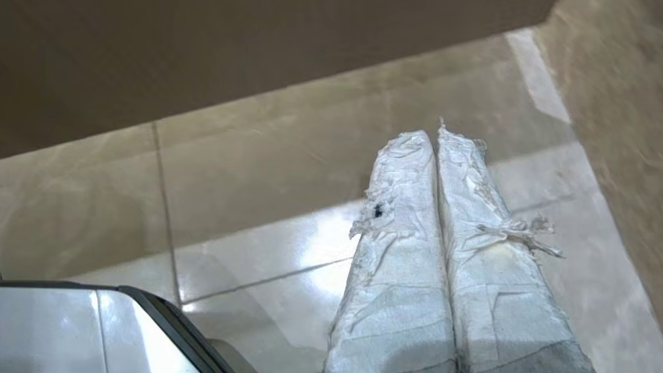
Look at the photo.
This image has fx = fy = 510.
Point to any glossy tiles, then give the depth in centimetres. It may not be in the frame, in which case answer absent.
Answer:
(262, 152), 70.7 cm
